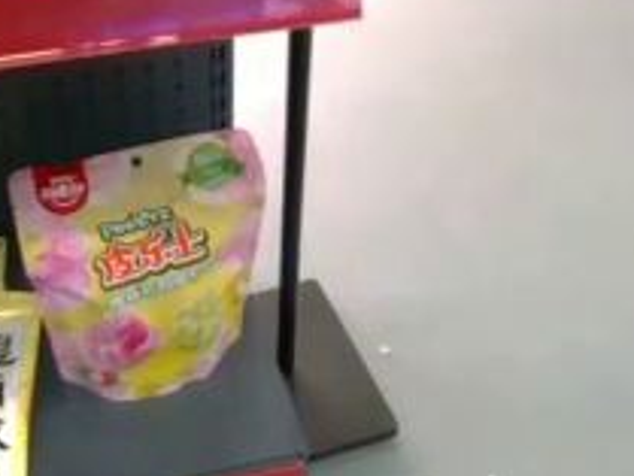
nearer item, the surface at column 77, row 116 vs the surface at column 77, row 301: The surface at column 77, row 301
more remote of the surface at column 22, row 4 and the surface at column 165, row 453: The surface at column 165, row 453
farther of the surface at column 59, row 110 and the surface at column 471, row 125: The surface at column 471, row 125
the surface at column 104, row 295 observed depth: 0.707 m
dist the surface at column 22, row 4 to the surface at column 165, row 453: 0.429 m
